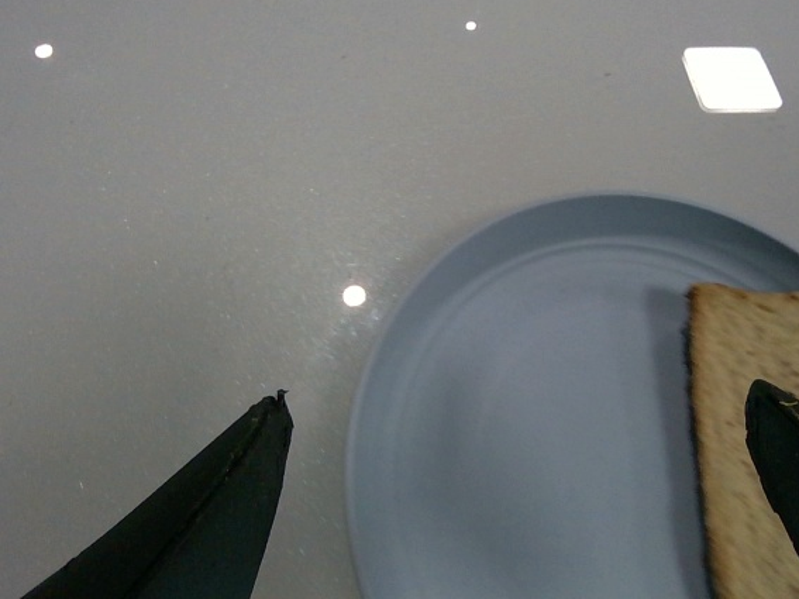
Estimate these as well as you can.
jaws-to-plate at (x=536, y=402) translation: right by 0.02 m, down by 0.08 m, forward by 0.08 m
